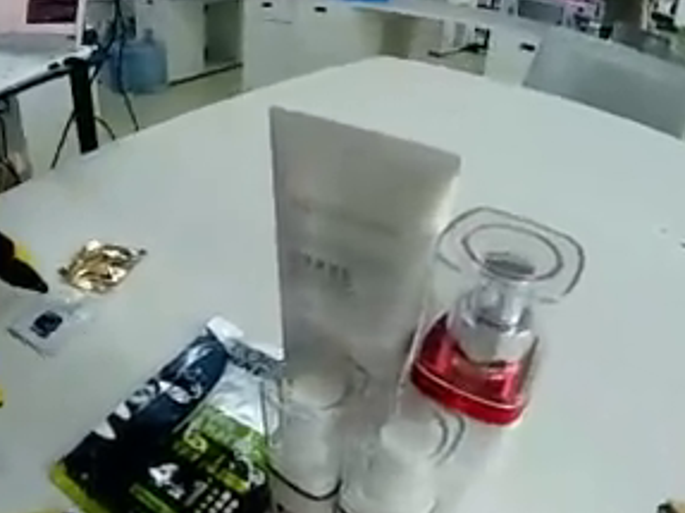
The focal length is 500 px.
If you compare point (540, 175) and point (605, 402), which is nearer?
point (605, 402)

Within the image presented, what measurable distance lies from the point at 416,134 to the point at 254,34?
265.0 centimetres

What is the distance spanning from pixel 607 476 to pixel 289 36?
2.992m

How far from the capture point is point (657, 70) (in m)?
0.981

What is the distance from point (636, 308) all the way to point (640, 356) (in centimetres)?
6.6

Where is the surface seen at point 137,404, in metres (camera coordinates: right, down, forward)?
(-0.123, 0.086, 0.274)

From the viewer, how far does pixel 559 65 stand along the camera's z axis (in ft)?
3.712

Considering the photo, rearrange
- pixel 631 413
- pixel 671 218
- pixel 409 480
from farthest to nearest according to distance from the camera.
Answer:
pixel 671 218
pixel 631 413
pixel 409 480

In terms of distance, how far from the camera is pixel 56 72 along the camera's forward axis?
1.724 feet

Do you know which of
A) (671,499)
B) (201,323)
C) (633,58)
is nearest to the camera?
(671,499)

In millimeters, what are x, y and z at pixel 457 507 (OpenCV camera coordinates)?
(58, 127, 229)

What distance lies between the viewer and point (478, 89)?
980mm

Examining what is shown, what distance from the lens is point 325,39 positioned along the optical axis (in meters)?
2.713

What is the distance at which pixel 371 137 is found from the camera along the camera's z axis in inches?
5.28

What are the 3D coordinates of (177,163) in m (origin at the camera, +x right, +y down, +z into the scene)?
(-0.196, -0.112, 0.572)

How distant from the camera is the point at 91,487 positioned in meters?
0.222

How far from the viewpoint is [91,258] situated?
40.1 cm

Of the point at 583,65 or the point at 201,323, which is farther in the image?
the point at 583,65

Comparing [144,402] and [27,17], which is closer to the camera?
[144,402]

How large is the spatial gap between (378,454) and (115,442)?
0.618ft

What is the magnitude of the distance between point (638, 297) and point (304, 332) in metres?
0.356

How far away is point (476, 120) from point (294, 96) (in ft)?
0.995

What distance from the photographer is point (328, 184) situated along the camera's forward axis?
145 millimetres
